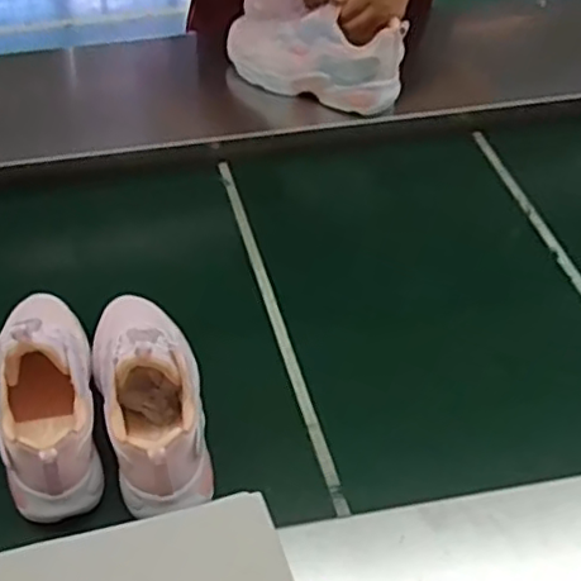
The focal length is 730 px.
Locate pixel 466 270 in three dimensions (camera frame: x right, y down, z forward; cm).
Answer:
(18.0, -1.2, 82.5)

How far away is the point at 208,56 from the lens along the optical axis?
1.19 m

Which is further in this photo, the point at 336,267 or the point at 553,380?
the point at 336,267

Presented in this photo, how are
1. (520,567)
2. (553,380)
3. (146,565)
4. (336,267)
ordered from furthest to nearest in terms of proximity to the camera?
(336,267) → (553,380) → (520,567) → (146,565)

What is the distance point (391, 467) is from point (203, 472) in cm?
17.2

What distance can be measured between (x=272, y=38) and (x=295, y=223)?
229mm

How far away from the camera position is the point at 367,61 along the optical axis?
0.89m

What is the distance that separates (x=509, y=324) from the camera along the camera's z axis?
77.4 centimetres

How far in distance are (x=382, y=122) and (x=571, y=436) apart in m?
0.44

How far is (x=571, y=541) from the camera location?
55.9cm

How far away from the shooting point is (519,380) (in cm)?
72.2

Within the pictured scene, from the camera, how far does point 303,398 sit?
657 mm

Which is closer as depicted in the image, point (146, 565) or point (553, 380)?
point (146, 565)

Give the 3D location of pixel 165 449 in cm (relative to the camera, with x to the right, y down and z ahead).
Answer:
(-8.9, 11.4, 49.8)

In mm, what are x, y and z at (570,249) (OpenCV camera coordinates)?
(289, -32, 850)

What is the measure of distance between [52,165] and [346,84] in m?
0.34

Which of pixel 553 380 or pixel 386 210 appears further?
pixel 386 210

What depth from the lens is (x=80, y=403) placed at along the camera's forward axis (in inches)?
21.28

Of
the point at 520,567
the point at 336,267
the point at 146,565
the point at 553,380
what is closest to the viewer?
the point at 146,565

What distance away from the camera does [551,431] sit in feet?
2.23

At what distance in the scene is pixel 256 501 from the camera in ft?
1.58

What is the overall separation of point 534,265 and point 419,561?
1.297 feet

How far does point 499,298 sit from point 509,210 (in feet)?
0.39
